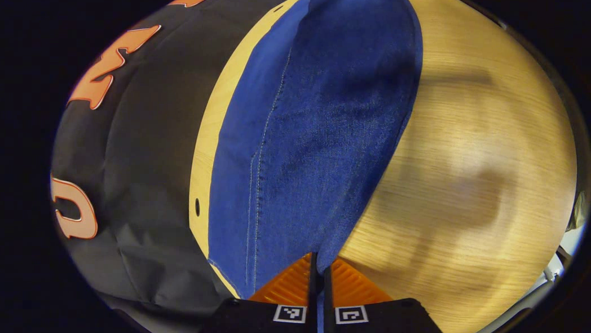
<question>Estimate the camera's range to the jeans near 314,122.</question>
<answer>0.153 m</answer>
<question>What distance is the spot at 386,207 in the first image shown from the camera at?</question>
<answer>0.104 m</answer>
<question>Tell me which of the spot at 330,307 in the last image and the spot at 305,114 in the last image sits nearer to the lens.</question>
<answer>the spot at 330,307 in the last image</answer>
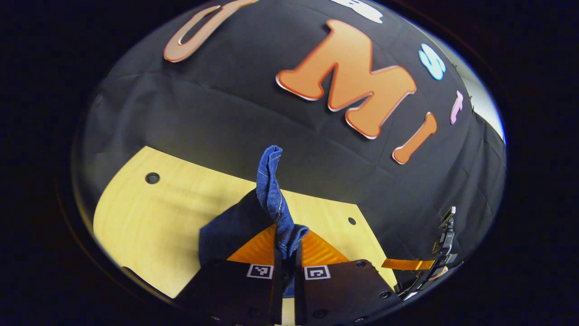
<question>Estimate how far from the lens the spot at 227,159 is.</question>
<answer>0.491 m</answer>
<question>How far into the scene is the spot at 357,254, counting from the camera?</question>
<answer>0.488 m</answer>
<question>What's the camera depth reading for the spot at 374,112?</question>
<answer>0.358 m</answer>
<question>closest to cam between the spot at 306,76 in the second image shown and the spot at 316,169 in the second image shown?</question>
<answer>the spot at 306,76 in the second image shown</answer>
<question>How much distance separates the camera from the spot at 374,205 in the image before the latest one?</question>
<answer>0.111 m</answer>
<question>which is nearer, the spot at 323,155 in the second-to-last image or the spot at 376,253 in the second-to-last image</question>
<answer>the spot at 376,253 in the second-to-last image</answer>
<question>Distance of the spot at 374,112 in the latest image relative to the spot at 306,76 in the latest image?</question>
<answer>0.236 m</answer>
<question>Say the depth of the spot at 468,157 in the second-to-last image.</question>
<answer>0.067 m</answer>
